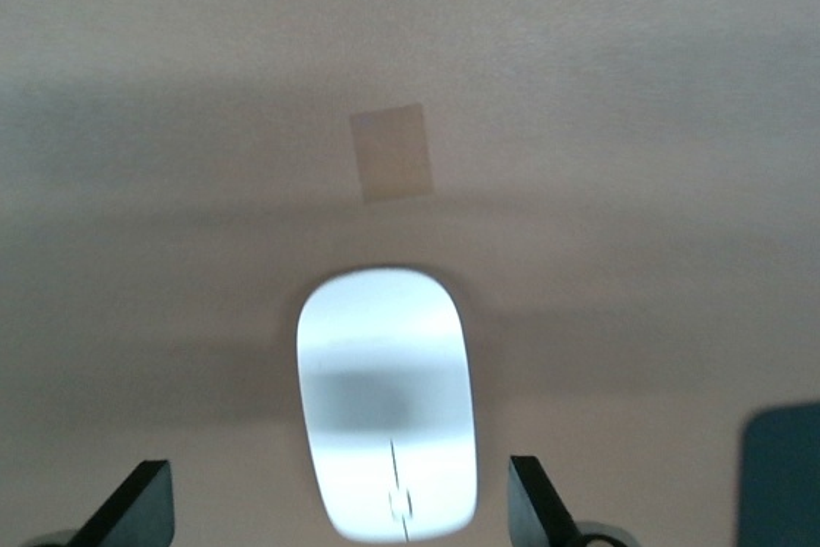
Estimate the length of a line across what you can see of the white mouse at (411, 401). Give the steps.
Physical size ≈ 6.1 cm
Edge pixels: (305, 414), (469, 395)
Size in the image = √((469 - 305)² + (414 - 395)²) = 165 px
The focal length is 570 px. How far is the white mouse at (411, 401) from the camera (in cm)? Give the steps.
Depth = focal length · physical size / size in the image = 570 · 6.1 / 165 = 21.1 cm
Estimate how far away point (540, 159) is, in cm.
19.0
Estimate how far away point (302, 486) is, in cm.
22.7
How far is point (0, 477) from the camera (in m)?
0.224
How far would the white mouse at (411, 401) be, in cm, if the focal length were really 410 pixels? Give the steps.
Depth = focal length · physical size / size in the image = 410 · 6.1 / 165 = 15.2 cm
